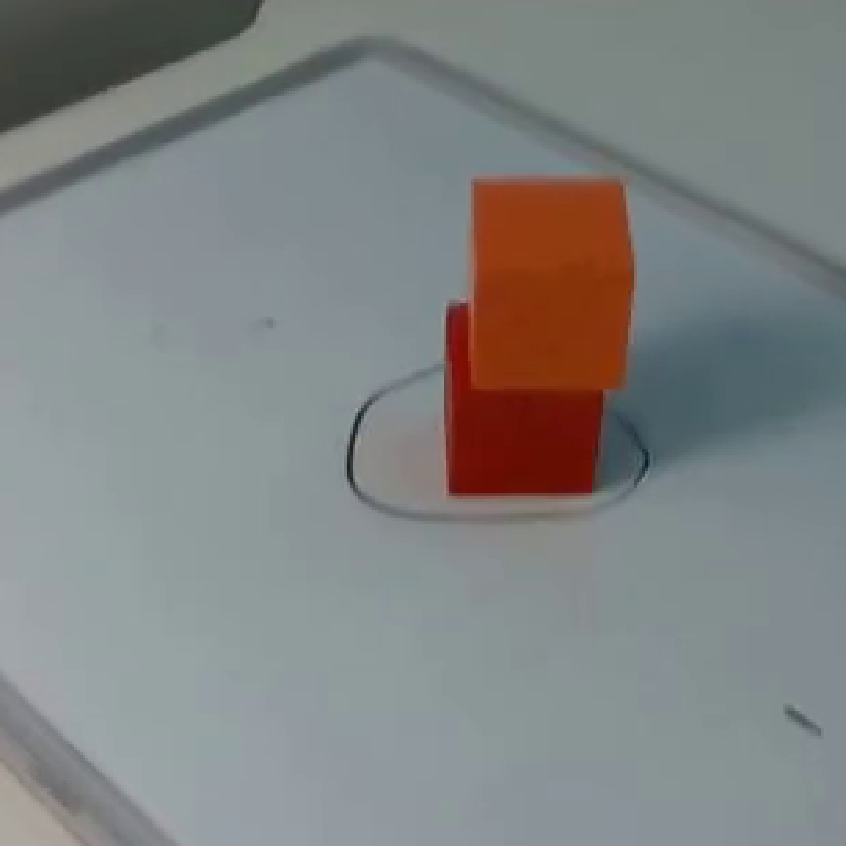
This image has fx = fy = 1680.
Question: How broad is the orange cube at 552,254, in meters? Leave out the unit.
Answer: 0.05

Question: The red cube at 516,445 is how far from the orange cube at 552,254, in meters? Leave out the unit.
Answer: 0.07

